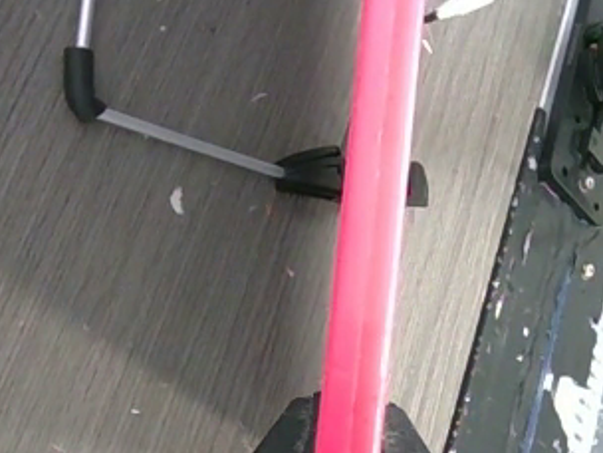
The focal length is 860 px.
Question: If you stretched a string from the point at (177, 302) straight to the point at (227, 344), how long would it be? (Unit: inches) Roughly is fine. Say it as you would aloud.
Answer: One inch

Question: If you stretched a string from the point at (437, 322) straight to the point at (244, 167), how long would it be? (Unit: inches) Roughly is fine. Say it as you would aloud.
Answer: Five inches

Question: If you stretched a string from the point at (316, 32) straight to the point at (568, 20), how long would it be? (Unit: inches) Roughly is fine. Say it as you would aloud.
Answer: Nine inches

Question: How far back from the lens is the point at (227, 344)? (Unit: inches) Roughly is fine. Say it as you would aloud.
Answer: Fourteen inches

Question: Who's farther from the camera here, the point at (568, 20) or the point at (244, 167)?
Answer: The point at (568, 20)

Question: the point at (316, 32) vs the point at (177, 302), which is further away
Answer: The point at (316, 32)

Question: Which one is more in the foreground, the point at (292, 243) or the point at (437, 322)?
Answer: The point at (292, 243)

